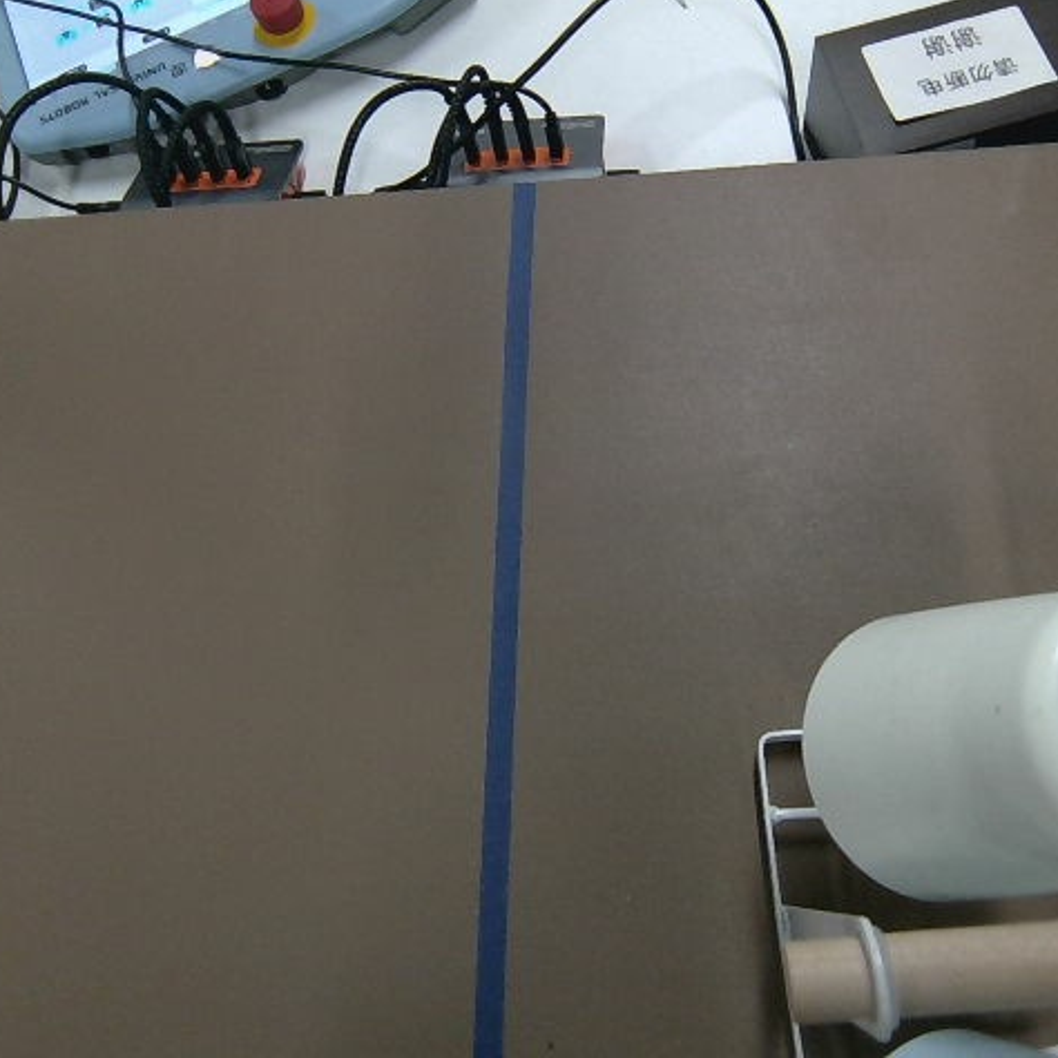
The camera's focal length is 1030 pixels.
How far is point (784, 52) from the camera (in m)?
0.58
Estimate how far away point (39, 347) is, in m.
0.46
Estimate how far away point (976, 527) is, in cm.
37.9
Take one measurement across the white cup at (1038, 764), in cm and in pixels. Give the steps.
Real span ≈ 6.3 cm
Opposite edges: (1020, 599), (1053, 890)
Span in pixels = sqrt((1053 - 1020)^2 + (890 - 599)^2) = 293 px
